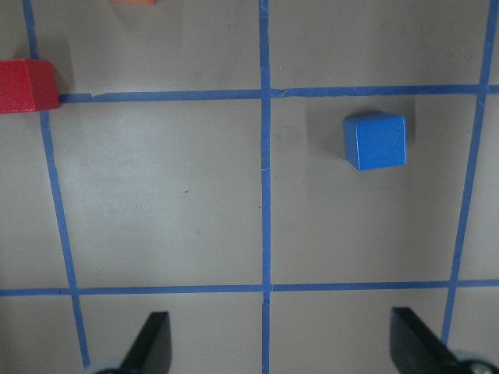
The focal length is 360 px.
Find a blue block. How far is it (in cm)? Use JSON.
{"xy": [375, 136], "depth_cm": 36.2}
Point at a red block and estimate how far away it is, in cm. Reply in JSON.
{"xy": [28, 89], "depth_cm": 34.9}
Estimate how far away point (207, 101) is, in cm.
40.0
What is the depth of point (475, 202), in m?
0.433
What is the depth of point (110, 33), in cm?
38.0
